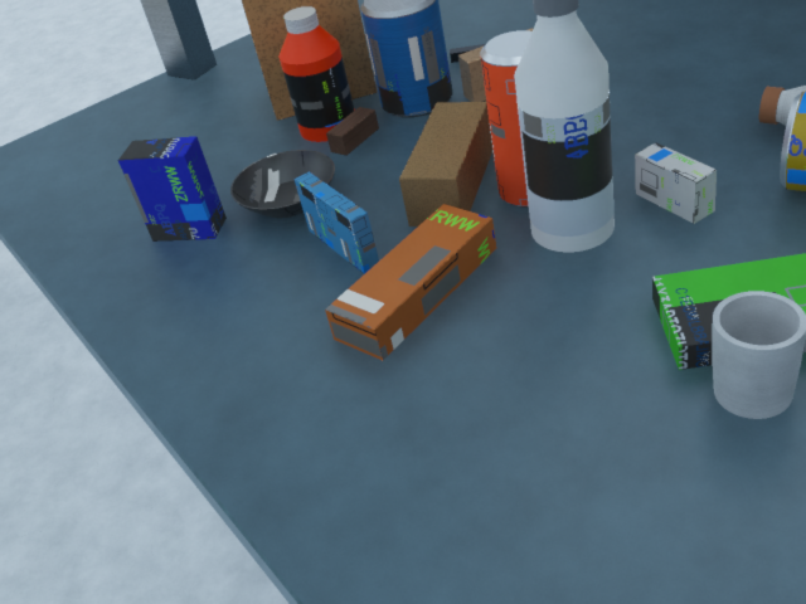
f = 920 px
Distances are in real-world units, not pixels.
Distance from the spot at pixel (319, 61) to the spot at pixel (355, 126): 2.7 inches
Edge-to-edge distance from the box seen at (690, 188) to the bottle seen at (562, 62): 1.3 inches
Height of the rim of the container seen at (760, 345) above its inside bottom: 2.2 inches
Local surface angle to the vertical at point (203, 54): 0 degrees
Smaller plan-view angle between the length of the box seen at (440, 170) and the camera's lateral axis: 74 degrees
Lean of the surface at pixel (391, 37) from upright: 0 degrees
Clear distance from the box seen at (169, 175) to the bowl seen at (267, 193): 0.4 inches
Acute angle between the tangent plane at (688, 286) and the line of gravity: 90 degrees
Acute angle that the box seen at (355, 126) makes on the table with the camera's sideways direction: 55 degrees
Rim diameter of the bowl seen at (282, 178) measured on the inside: 3.6 inches
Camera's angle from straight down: 51 degrees
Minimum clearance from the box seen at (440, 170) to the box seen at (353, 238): 1.9 inches
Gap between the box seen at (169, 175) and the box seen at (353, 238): 3.4 inches
